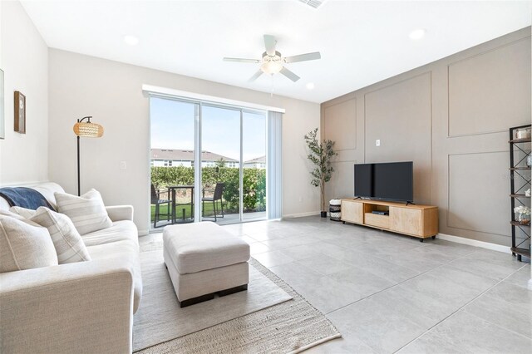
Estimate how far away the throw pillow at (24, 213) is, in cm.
132.8
